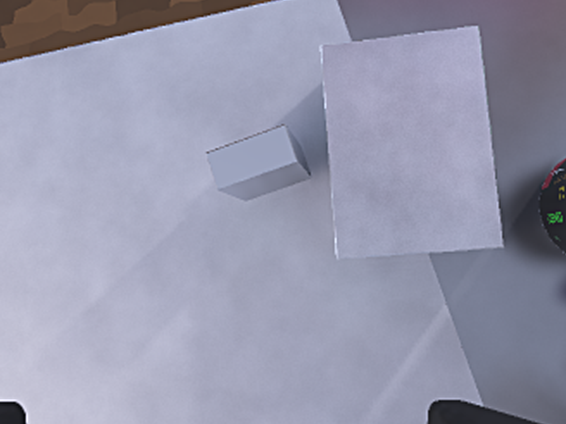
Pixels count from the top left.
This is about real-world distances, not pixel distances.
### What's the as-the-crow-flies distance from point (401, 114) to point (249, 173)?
94 mm

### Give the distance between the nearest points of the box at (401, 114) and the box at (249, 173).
17 mm

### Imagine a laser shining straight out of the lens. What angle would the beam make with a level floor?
79°

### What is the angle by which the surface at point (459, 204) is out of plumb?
90°

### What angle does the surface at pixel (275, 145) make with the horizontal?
0°

